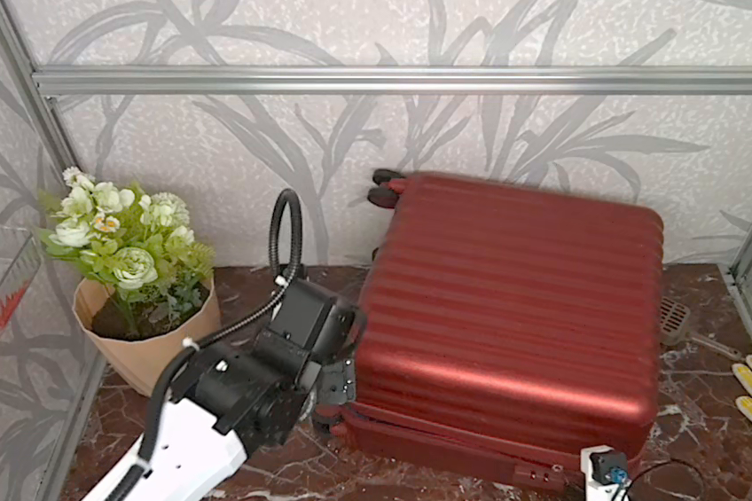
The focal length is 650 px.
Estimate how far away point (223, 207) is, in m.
1.171
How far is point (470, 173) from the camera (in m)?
1.116
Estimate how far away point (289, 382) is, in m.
0.522
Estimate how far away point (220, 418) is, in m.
0.478
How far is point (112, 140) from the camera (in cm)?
105.7
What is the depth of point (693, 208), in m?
1.181
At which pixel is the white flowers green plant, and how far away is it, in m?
(157, 268), 0.869 m
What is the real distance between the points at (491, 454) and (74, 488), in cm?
60.9
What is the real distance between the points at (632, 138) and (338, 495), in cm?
73.5
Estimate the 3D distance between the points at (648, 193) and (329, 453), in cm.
71.4
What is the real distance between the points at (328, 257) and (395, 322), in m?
0.465
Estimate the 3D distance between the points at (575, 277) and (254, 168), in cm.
56.8
